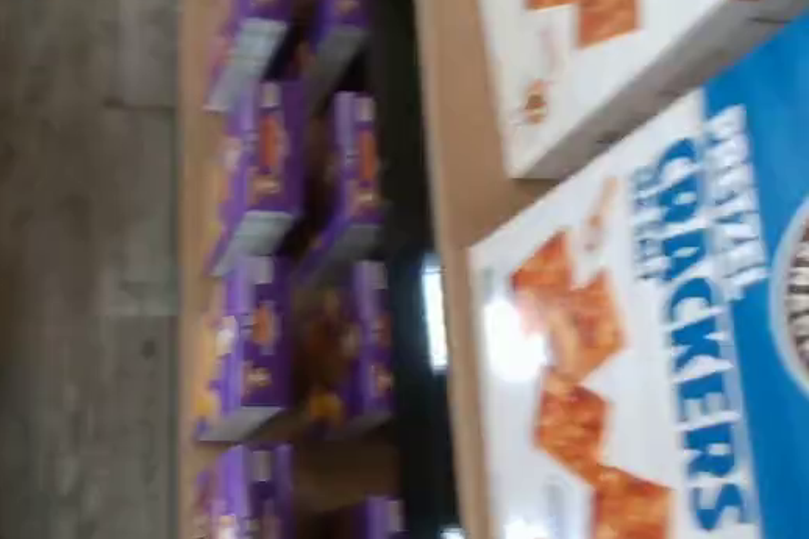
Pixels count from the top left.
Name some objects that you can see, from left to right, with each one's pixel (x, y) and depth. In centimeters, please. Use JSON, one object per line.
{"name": "purple snack box", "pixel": [252, 385], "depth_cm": 81.4}
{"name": "purple snack box", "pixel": [261, 152], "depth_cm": 89.0}
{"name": "purple snack box", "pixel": [353, 225], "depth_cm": 90.6}
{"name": "purple snack box", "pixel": [367, 389], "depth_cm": 85.2}

